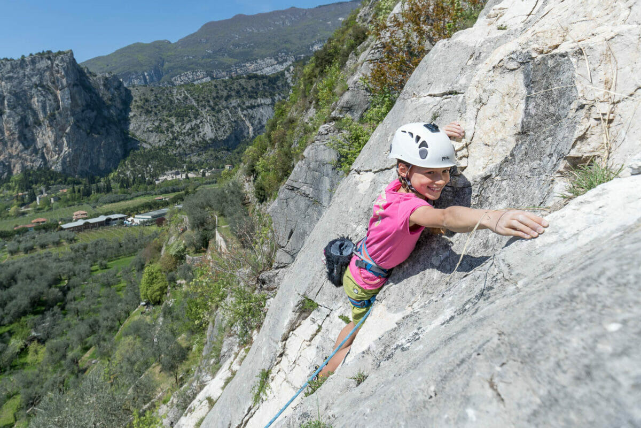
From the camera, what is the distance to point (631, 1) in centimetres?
283

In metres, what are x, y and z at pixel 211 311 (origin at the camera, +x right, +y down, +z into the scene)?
(-5.78, 5.16, 16.17)

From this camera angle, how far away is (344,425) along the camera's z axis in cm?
220

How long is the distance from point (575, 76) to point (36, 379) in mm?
48926

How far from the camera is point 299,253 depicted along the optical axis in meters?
6.47

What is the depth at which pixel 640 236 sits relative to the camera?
4.75ft

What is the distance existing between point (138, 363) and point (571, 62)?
1111 inches

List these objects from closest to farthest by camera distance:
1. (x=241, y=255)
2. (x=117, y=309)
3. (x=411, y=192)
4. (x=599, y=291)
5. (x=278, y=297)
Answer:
(x=599, y=291) → (x=411, y=192) → (x=278, y=297) → (x=241, y=255) → (x=117, y=309)

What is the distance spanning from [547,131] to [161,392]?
71.9 feet

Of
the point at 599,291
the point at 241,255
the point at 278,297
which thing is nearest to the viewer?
the point at 599,291

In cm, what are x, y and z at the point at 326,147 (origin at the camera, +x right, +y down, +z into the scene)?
(24, -263, 1210)

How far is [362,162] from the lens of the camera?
17.8 feet

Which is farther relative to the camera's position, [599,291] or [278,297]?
[278,297]

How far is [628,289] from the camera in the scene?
1211 millimetres

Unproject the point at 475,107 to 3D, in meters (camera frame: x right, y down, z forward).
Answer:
(1.95, -1.34, 3.83)

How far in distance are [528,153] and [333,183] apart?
9023 millimetres

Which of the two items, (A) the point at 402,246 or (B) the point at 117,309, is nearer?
(A) the point at 402,246

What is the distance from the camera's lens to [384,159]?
16.2ft

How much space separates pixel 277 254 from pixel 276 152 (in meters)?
8.85

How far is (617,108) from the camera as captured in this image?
2561 millimetres

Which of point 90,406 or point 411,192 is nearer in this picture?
point 411,192

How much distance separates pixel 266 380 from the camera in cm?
523

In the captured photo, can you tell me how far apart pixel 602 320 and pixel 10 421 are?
44504 millimetres
